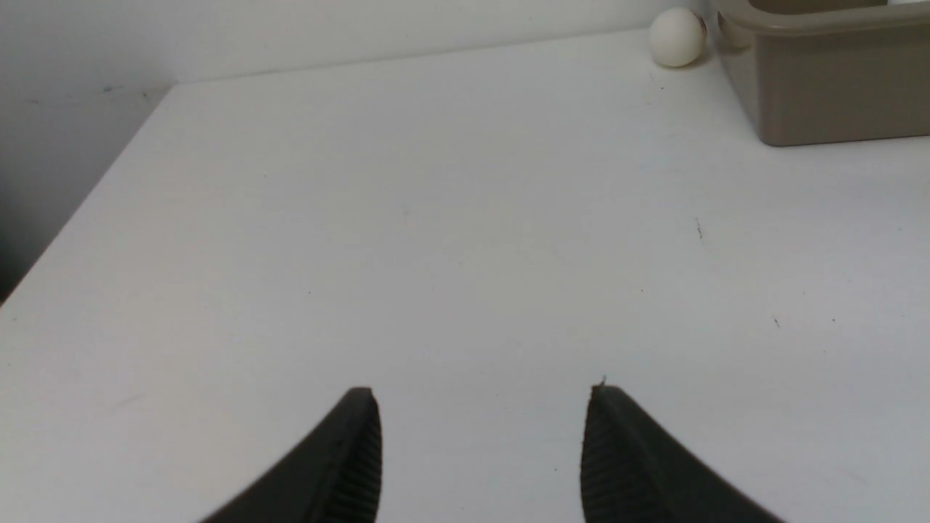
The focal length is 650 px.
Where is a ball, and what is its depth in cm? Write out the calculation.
Pixel: (676, 30)
Edges: (649, 37), (705, 37)
Apparent size = 705 - 649 = 56 px
Physical size ≈ 4.0 cm
Depth = focal length · physical size / apparent size = 650 · 4.0 / 56 = 46.4 cm
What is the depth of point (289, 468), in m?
0.087
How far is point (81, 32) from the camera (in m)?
0.578
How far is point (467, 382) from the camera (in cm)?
30.4
